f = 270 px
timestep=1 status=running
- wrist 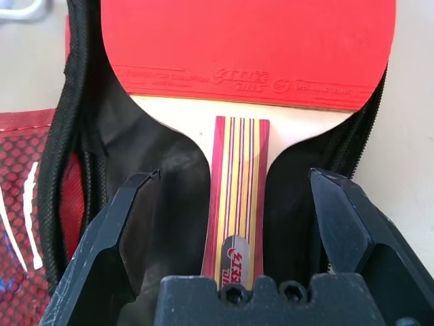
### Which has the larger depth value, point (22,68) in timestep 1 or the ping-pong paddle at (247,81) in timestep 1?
point (22,68) in timestep 1

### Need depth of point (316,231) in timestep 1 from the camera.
0.124 m

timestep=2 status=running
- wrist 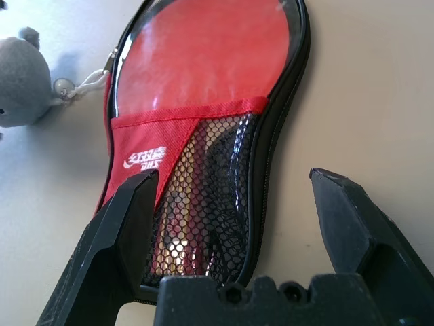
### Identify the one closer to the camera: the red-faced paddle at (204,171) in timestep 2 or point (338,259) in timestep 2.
point (338,259) in timestep 2

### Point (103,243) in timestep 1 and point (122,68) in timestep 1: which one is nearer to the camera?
point (103,243) in timestep 1

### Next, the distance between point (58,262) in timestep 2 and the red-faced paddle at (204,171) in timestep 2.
0.131 m

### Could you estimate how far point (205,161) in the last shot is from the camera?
0.166 m

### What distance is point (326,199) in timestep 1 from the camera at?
0.106 m

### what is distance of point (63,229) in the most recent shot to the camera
0.206 m

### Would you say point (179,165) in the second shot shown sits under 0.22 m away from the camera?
yes

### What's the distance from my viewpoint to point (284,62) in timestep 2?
0.176 m

